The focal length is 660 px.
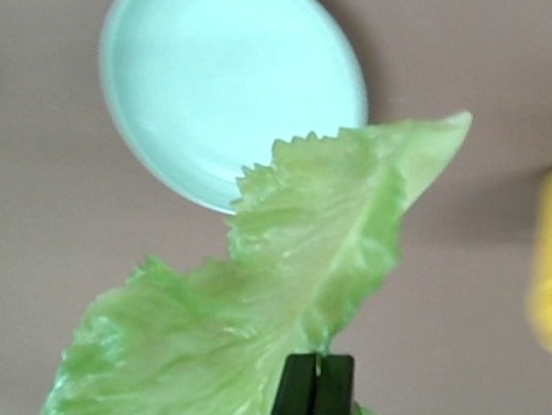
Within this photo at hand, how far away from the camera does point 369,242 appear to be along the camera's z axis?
166mm

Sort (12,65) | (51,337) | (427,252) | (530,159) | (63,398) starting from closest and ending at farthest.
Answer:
(63,398)
(530,159)
(427,252)
(12,65)
(51,337)

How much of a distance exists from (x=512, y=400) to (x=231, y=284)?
1.528ft

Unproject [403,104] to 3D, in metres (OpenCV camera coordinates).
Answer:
(0.090, -0.072, 0.453)

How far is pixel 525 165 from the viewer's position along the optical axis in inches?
17.37

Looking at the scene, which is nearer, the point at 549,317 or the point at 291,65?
the point at 549,317

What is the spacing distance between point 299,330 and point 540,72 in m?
0.313

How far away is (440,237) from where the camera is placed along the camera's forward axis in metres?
0.499

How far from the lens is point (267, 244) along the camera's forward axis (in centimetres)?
17.1

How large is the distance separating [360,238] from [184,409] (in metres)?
0.062

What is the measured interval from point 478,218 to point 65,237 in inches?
15.35

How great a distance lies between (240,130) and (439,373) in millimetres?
272

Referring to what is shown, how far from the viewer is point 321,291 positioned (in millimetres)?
165

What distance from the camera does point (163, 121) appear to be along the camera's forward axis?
0.527m

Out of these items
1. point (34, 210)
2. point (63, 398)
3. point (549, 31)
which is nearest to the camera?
point (63, 398)

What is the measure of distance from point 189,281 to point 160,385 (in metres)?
0.027

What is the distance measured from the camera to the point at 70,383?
0.646 ft

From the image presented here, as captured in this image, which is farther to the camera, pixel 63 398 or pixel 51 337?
pixel 51 337

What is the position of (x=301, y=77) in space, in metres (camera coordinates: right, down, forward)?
(0.019, -0.093, 0.465)

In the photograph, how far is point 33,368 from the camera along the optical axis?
786 mm

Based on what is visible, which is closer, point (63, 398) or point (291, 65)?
point (63, 398)

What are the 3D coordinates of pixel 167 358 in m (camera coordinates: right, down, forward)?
(-0.027, 0.039, 0.179)

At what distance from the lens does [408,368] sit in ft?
1.908
